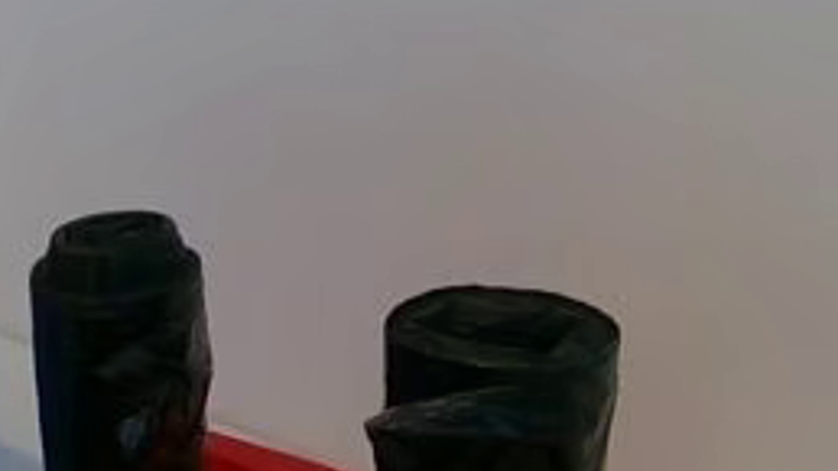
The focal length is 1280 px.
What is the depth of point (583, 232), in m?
0.40
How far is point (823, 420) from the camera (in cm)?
38.3
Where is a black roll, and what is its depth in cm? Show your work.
Pixel: (121, 342)
Opposite edges: (37, 380), (208, 365)
Size in pixels = √((208 − 37)² + (380 − 365)²) = 172 px
True size ≈ 4.1 cm
Depth = focal length × true size / size in pixels = 1280 × 4.1 / 172 = 30.5 cm
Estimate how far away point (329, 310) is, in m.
0.48
